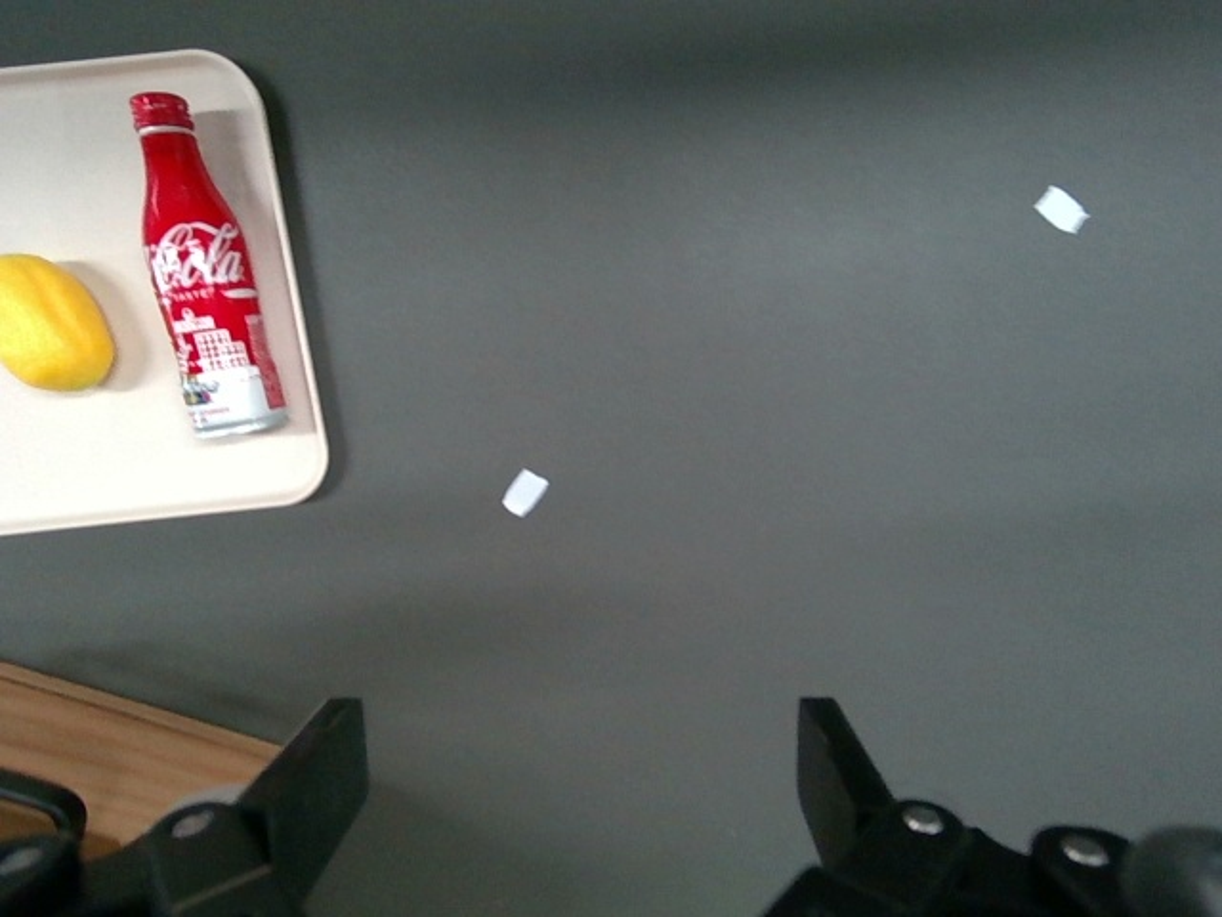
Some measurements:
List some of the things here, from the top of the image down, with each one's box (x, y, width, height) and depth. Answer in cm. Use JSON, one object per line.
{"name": "white tray", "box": [0, 50, 328, 485], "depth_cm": 46.5}
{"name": "red coca-cola bottle", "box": [130, 92, 158, 345], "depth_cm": 39.8}
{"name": "white paper piece", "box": [1035, 185, 55, 50], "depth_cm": 45.0}
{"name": "yellow lemon", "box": [0, 254, 115, 138], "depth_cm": 41.0}
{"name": "white paper piece", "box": [502, 468, 48, 50], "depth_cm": 47.8}

